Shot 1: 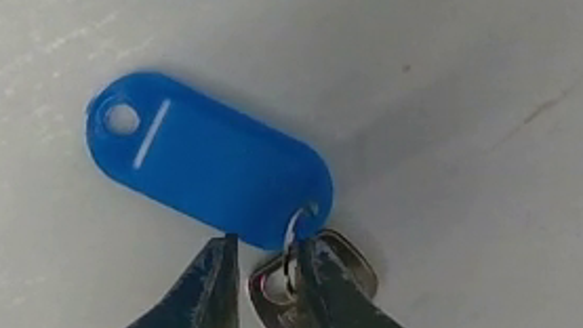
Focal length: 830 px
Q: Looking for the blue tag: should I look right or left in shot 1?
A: left
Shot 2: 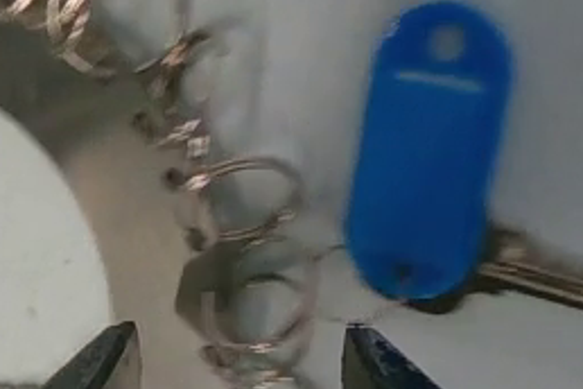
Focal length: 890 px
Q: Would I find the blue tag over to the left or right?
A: right
